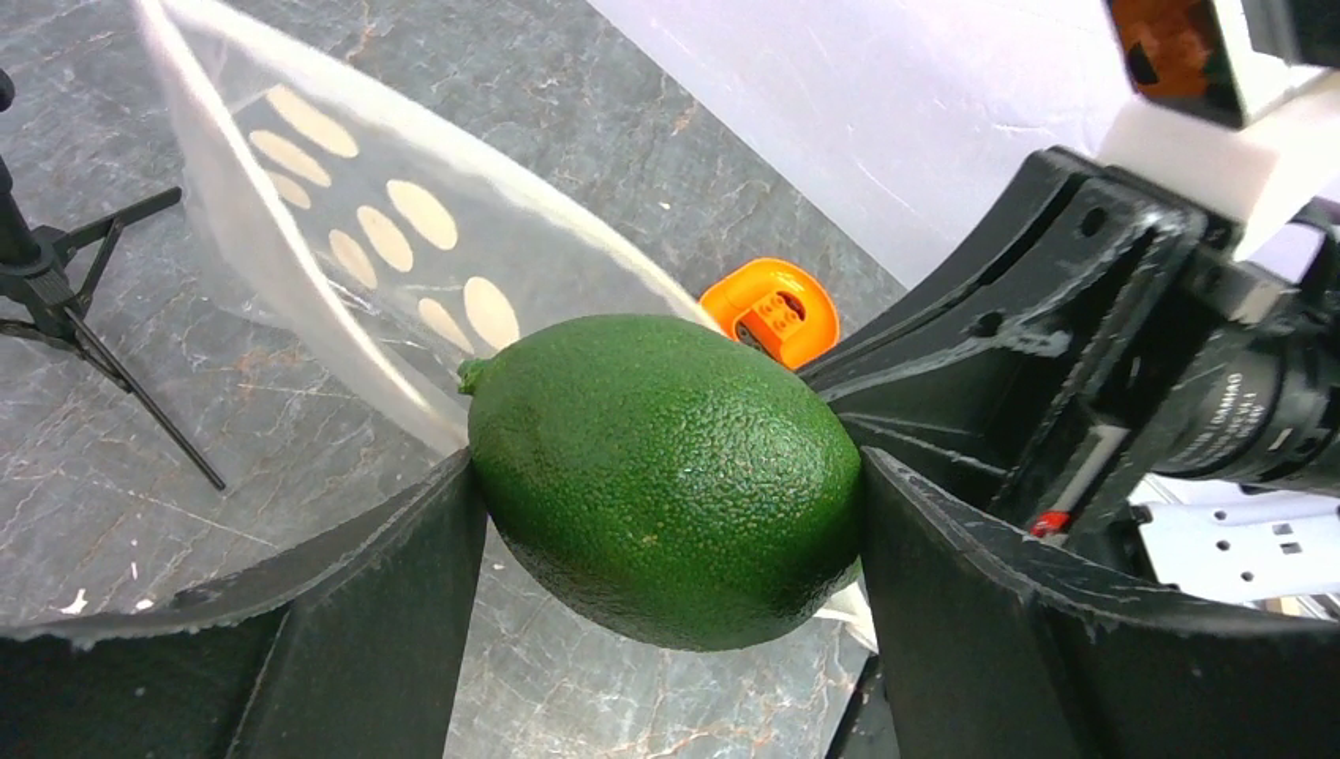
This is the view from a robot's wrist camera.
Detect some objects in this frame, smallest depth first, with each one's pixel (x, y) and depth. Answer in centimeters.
- black tripod: [32, 260]; 28.5 cm
- orange plastic part: [775, 305]; 53.3 cm

